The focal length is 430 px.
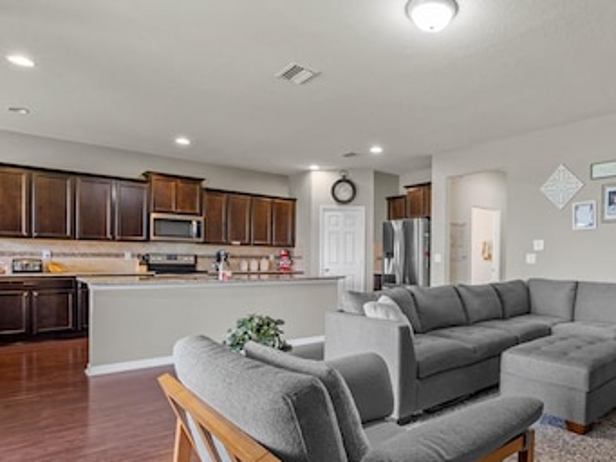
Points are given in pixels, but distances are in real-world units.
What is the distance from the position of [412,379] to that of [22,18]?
342 cm

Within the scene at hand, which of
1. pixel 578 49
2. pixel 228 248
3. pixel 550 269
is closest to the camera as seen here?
pixel 578 49

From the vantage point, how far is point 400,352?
9.14ft

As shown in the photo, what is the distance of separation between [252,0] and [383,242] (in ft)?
18.1

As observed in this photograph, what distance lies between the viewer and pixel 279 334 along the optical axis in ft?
8.67

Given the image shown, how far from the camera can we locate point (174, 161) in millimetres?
7549

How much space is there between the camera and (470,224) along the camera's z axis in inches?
269

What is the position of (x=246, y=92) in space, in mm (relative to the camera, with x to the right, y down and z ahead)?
(-490, -1262, 4293)

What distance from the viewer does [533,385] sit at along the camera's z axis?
255 cm

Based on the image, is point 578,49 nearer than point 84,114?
Yes

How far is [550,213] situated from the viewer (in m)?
4.60

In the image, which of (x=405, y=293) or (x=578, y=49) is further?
(x=405, y=293)

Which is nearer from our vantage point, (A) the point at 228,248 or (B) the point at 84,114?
(B) the point at 84,114

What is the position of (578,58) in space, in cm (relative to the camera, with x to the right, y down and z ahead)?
(205, -130, 295)

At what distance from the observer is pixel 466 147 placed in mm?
5689

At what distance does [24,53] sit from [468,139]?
440cm

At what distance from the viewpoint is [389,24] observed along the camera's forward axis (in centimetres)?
278

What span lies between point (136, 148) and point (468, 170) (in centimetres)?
482

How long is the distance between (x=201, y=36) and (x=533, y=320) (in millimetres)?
3774

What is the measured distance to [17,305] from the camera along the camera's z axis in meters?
6.10

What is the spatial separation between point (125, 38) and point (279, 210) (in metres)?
4.96

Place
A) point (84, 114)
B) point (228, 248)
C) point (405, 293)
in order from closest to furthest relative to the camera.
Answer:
1. point (405, 293)
2. point (84, 114)
3. point (228, 248)

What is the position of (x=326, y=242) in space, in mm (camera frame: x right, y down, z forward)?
(437, 244, 8003)
